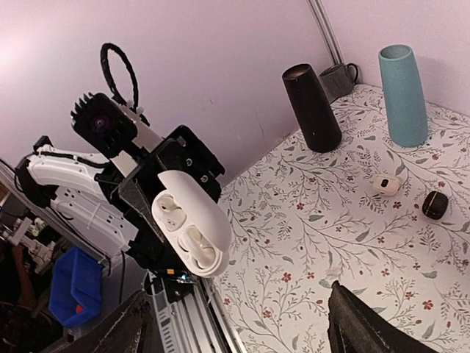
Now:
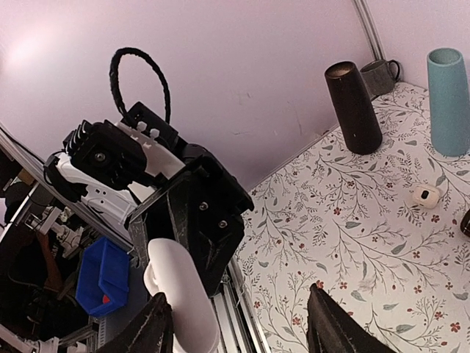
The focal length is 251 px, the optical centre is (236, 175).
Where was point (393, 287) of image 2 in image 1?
[361, 272]
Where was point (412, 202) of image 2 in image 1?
[373, 192]
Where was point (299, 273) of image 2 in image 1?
[266, 267]
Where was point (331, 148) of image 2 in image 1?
[293, 149]
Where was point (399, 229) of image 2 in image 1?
[361, 217]
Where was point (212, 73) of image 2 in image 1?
[176, 80]
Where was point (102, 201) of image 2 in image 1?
[71, 204]
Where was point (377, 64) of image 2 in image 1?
[336, 68]
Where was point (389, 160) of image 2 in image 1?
[349, 155]
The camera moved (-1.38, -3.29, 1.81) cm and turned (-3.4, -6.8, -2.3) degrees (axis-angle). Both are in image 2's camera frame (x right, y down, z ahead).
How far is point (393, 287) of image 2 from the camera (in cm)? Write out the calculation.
Same point in image 1: (361, 272)
Lens distortion: too large to triangulate
Estimated depth ≈ 32.5 cm
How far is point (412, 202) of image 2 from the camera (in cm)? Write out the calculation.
Same point in image 1: (373, 192)
Lens distortion: too large to triangulate
Estimated depth ≈ 40.1 cm
